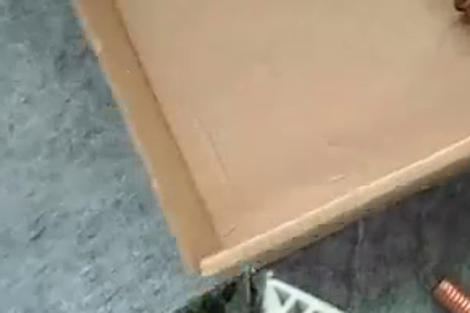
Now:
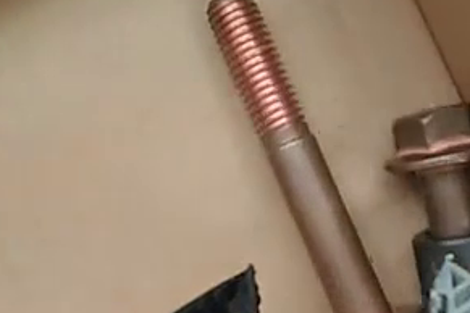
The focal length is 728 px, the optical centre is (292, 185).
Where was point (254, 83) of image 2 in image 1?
out of view
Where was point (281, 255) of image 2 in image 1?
out of view
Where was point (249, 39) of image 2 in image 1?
out of view
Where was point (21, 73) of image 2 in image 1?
out of view
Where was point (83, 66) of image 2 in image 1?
out of view
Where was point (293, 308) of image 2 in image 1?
out of view
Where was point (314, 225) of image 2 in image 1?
out of view
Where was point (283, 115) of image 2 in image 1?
out of view
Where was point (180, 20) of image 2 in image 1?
out of view
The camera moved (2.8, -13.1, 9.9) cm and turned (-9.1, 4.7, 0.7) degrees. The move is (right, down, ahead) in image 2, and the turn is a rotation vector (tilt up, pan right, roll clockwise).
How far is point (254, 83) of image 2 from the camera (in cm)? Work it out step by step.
Match in image 1: out of view, so can't triangulate
Estimated depth ≈ 13.8 cm
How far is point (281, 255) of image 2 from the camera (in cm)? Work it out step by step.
Match in image 1: out of view, so can't triangulate
Estimated depth ≈ 14.7 cm
